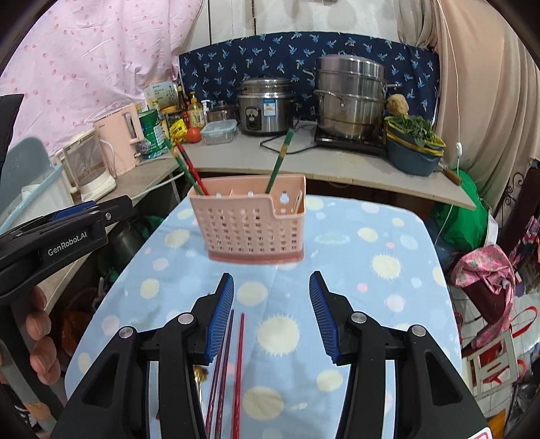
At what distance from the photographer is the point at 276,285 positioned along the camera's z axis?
1.148ft

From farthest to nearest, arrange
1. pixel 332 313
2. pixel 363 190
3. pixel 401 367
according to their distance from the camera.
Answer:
pixel 363 190 → pixel 332 313 → pixel 401 367

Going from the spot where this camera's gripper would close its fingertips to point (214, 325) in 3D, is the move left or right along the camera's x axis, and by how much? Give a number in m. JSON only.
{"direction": "left", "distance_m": 0.024}

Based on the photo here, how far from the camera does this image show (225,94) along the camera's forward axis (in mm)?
1036

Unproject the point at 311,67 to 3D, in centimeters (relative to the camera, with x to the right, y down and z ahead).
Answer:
(19.8, -79.9, 81.3)

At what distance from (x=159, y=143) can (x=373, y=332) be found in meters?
0.963

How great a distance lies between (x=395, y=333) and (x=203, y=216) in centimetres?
32.1

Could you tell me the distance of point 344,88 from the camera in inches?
22.34

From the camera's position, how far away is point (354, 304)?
1.003 feet

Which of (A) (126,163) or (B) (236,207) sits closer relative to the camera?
(B) (236,207)

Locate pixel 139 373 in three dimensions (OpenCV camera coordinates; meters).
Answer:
(-0.047, 0.053, 0.049)

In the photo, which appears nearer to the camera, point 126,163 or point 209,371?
point 209,371

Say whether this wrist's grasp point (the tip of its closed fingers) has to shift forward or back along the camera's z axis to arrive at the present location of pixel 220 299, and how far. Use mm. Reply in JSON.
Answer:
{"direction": "back", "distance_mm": 38}

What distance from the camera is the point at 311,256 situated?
0.393 metres

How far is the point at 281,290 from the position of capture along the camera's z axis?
1.115 feet

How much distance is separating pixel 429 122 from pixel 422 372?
72.6 centimetres

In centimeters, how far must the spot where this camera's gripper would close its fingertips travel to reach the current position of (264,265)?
25.9

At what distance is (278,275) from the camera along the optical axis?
1.196 feet

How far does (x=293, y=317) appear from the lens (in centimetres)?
30.0

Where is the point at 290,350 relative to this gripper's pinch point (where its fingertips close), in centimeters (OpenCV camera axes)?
(2.6, 13.9, 13.2)

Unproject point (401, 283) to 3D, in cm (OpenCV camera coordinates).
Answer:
(24.2, 10.4, 32.4)

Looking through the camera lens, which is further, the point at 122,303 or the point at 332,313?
the point at 122,303

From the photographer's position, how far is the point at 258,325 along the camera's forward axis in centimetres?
29.5

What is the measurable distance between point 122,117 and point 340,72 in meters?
0.777

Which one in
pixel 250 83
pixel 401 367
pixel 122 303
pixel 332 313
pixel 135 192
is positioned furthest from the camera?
pixel 250 83

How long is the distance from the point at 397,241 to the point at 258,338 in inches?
13.90

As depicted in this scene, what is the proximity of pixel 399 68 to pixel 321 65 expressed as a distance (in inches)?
20.10
